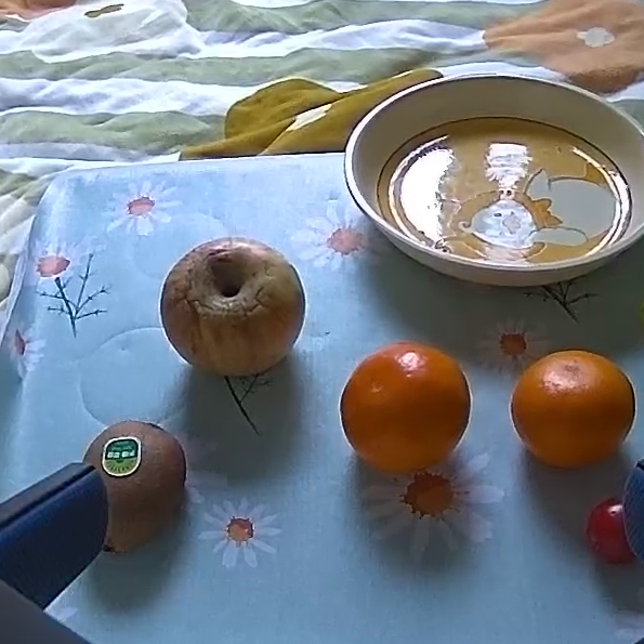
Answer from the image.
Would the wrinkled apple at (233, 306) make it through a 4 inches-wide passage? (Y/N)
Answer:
Y
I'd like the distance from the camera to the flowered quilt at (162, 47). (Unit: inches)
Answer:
41.5 inches.
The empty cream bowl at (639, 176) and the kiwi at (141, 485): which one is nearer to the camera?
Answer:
The nearer one is the kiwi.
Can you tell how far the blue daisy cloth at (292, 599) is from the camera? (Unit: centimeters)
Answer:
Depth: 33.6 centimeters.
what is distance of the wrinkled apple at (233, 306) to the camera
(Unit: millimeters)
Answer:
Somewhere near 386 millimeters.
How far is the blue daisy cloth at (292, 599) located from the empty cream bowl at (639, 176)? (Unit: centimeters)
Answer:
~33.3 centimeters
